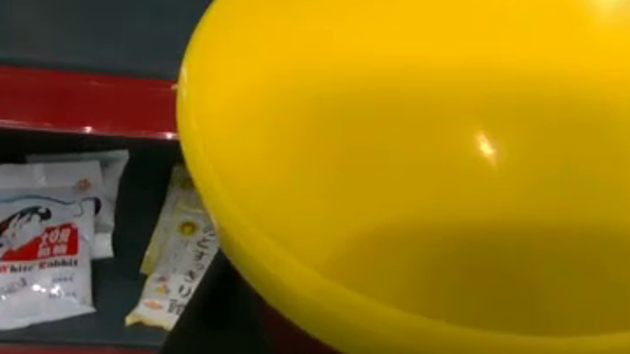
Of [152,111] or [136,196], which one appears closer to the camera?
[152,111]

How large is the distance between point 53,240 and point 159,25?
1.430 feet

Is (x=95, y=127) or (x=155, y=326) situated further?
(x=155, y=326)

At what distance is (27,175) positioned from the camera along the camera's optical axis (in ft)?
2.613

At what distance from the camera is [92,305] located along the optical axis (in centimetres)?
73.3

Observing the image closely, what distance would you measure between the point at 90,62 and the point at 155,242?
433mm

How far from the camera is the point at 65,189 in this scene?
2.599ft

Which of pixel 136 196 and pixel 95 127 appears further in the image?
pixel 136 196

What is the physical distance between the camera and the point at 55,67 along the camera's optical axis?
386mm

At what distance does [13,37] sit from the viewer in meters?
0.405

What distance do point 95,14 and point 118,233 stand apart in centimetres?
43.9

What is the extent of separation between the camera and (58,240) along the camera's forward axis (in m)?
0.754

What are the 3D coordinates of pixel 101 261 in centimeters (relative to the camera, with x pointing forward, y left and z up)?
(77.9, 27.6, -11.1)

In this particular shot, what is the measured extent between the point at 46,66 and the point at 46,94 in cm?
1.8

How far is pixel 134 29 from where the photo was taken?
1.379ft

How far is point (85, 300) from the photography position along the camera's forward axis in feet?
2.399

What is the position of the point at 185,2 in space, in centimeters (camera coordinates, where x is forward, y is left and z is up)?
(44.9, 9.7, 13.2)
